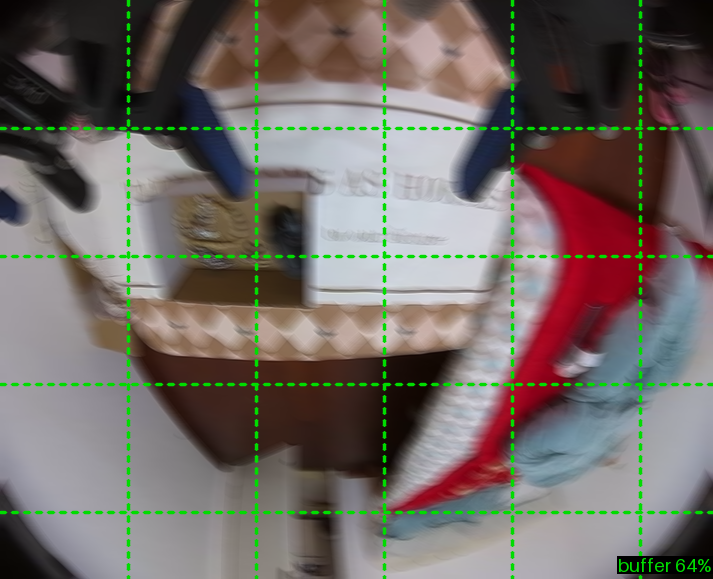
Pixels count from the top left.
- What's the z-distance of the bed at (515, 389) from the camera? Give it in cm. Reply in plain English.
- In this image, the depth of the bed at (515, 389) is roughly 47.0 cm.
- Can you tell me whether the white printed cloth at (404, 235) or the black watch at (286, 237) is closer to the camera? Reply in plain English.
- Out of the white printed cloth at (404, 235) and the black watch at (286, 237), closest to the camera is the black watch.
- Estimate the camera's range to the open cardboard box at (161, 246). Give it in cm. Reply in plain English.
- The open cardboard box at (161, 246) lies at roughly 25.1 cm from the camera.
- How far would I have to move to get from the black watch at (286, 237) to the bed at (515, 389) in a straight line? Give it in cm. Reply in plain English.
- Measured in 3D, the distance from the black watch at (286, 237) to the bed at (515, 389) is 53.5 cm.
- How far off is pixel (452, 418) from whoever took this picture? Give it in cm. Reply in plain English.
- The camera sees pixel (452, 418) at a depth of 58.5 cm.
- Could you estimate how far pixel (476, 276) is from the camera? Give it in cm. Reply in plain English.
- From the viewpoint of this photo, pixel (476, 276) is 36.9 cm away.
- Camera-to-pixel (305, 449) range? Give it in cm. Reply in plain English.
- The distance from the camera to pixel (305, 449) is 153.6 cm.
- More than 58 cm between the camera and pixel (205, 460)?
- Yes
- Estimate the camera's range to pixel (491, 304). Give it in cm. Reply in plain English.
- The camera is separated from pixel (491, 304) by 43.0 cm.
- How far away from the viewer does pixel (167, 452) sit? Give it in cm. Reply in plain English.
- Seen from the camera, pixel (167, 452) lies at a depth of 99.5 cm.
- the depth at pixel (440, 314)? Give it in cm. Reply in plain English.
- Pixel (440, 314) lies at roughly 39.8 cm from the camera.
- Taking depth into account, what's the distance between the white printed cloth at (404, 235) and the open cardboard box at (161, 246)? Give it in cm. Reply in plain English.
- Between the white printed cloth at (404, 235) and the open cardboard box at (161, 246), the distance is 28.7 cm.
